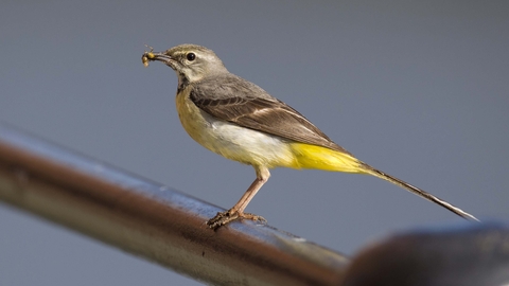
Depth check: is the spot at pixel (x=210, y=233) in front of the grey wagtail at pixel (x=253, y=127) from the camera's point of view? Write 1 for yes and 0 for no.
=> 1
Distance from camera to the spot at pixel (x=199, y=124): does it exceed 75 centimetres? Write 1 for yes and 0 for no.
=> 0
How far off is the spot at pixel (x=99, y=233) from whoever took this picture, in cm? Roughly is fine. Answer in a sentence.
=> The distance between the lens and the spot at pixel (x=99, y=233) is 36 centimetres.
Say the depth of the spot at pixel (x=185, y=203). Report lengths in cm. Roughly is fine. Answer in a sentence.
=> The range from the camera to the spot at pixel (x=185, y=203) is 36 centimetres.
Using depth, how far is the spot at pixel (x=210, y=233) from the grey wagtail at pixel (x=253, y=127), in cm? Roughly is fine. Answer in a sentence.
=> The estimated distance from the grey wagtail at pixel (x=253, y=127) to the spot at pixel (x=210, y=233) is 17 centimetres.
